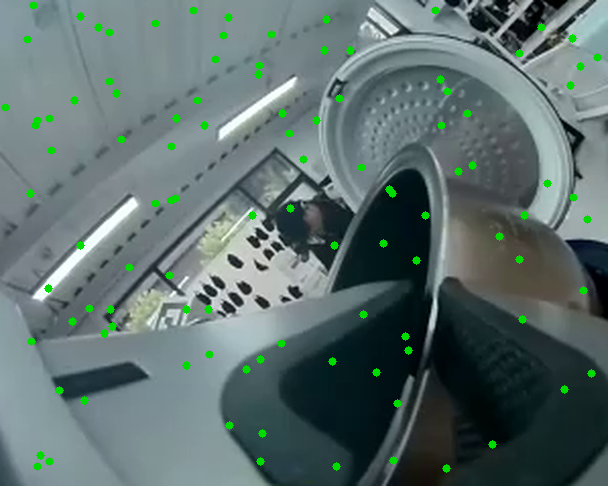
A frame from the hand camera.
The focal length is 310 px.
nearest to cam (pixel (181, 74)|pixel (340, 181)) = pixel (340, 181)
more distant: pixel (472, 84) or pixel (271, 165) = pixel (271, 165)
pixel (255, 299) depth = 469 cm
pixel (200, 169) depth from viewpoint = 446 cm
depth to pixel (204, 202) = 465 cm
